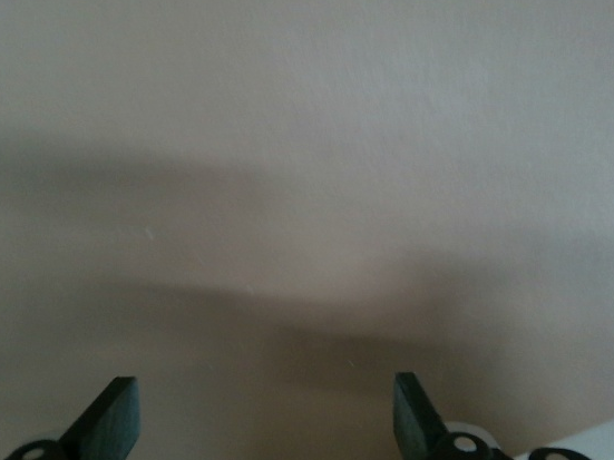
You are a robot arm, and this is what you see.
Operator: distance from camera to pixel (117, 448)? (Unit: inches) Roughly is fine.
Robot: Roughly 5 in.
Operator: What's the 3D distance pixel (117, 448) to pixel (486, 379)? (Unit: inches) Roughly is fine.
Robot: Roughly 9 in.
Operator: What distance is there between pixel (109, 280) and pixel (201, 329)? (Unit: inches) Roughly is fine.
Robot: Roughly 2 in.
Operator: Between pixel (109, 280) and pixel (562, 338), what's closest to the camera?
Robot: Pixel (109, 280).
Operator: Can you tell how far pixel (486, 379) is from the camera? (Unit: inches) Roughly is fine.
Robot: Roughly 11 in.
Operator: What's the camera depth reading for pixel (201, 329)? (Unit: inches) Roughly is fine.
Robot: Roughly 10 in.
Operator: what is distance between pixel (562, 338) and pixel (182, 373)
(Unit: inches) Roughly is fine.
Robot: Roughly 9 in.
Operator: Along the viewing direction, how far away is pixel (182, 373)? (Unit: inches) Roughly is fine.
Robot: Roughly 10 in.
